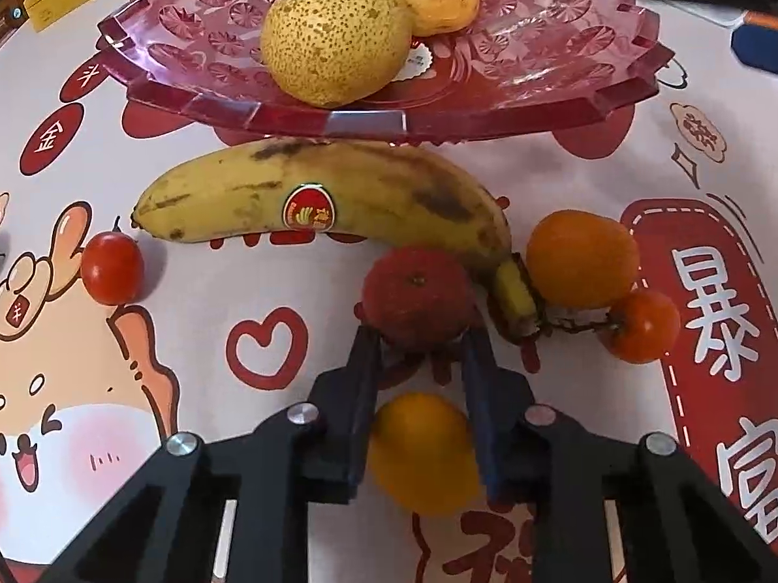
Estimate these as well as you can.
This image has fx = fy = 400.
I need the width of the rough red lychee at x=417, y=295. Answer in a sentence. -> That'd be about 0.033 metres.
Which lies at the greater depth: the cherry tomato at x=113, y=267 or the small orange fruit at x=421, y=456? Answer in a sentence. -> The cherry tomato is further.
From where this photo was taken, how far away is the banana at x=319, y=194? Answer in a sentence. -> I'd estimate 0.129 metres.
